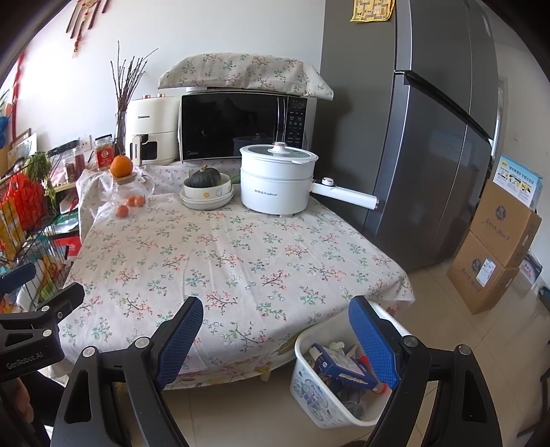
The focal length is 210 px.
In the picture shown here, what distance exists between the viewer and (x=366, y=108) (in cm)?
57.9

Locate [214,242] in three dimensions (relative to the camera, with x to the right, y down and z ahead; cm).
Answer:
(-14.7, 0.1, 48.6)

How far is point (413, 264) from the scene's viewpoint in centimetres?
85.0

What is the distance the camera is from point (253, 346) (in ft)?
0.990

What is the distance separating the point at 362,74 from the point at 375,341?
0.835m

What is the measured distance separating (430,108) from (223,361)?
83.8 cm

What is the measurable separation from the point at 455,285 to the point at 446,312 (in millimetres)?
253

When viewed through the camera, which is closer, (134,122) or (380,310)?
(380,310)

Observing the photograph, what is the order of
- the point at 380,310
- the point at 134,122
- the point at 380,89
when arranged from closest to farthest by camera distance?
1. the point at 380,310
2. the point at 380,89
3. the point at 134,122

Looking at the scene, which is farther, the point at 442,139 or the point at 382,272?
the point at 442,139

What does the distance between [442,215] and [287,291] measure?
0.829m

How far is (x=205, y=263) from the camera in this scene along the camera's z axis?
0.422 meters

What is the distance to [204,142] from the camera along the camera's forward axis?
2.105 feet

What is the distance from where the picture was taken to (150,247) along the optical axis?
0.442m

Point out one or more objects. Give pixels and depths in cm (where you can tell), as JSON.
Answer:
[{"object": "black microwave", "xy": [240, 127], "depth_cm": 64.9}, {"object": "bin", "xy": [311, 382]}, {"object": "grey refrigerator", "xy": [429, 154], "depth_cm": 52.6}]

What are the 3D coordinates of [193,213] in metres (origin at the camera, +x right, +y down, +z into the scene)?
(-0.245, -0.086, 0.590)

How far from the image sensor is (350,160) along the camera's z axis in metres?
0.733

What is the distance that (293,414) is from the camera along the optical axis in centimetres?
41.4
